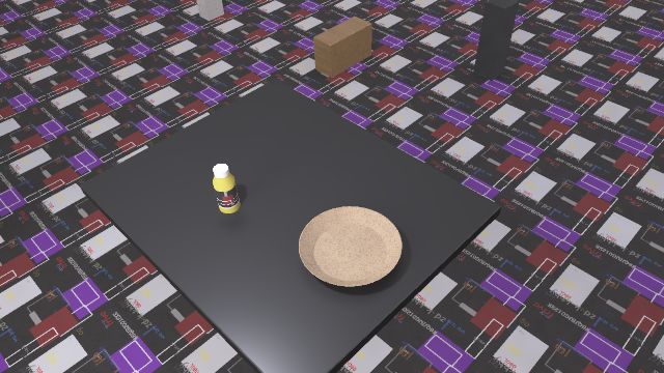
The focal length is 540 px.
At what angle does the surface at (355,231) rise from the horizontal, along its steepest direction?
approximately 0°
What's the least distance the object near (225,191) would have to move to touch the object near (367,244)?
approximately 0.167 m
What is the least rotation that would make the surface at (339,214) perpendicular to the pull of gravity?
approximately 40°
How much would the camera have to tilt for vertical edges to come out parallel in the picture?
approximately 44°
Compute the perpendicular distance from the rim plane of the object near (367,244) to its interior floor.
approximately 0.022 m
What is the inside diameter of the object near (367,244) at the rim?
approximately 0.195 m
